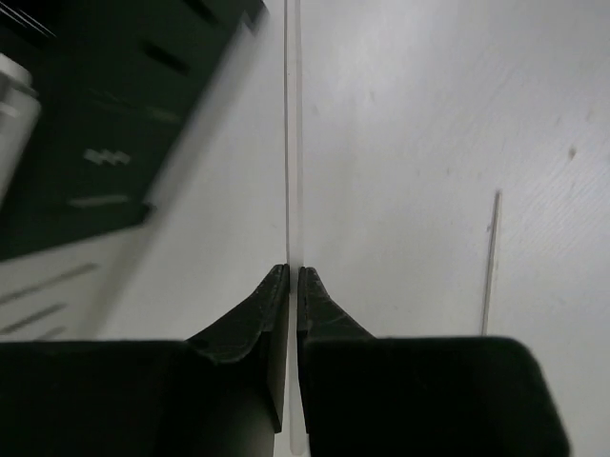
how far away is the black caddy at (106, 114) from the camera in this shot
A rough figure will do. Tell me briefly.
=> Looks like 178 mm.
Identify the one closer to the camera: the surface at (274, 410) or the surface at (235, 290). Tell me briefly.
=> the surface at (274, 410)
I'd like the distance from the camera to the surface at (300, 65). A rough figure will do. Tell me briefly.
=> Somewhere near 262 mm.
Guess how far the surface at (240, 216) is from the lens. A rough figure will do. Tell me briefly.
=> Roughly 289 mm from the viewpoint.
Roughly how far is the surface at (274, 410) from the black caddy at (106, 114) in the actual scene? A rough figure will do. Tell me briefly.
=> My estimate is 161 mm.
